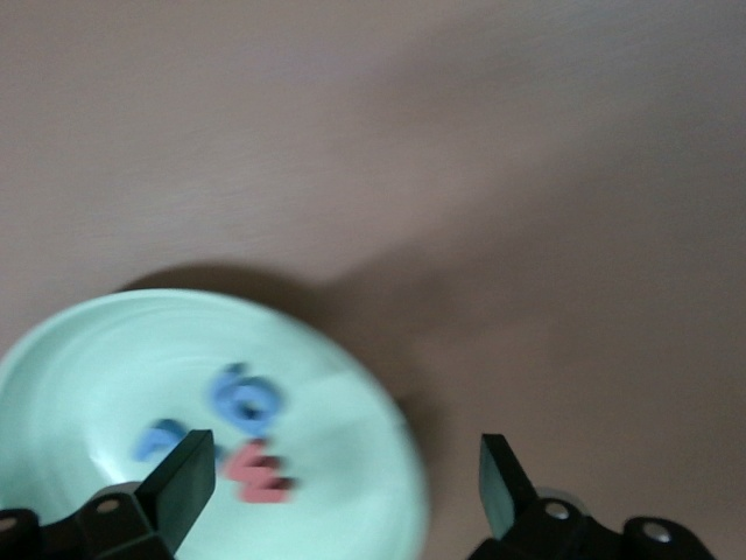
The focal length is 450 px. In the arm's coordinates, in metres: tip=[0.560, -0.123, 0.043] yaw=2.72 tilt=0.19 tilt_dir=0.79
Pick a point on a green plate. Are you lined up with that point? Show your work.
Green plate: pixel (128, 361)
Spot straight below the gripper: (357, 408)
Offset right in the image ≈ -0.107 m
Offset up in the image ≈ 0.016 m
Image right, in the arm's axes = (cos(yaw), sin(yaw)) = (cos(2.72), sin(2.72)) = (-0.912, 0.409)
Image up, in the arm's axes = (-sin(yaw), cos(yaw)) = (-0.409, -0.912)
Move = offset right × image right + offset up × image up = -0.107 × (-0.912, 0.409) + 0.016 × (-0.409, -0.912) = (0.091, -0.058) m
Goal = tip + move = (0.560, -0.123) + (0.091, -0.058) = (0.651, -0.181) m
Length of the move = √(0.091² + (-0.058)²) = 0.108 m
Lined up (within 0.02 m)? 0.108 ≥ 0.02, so no
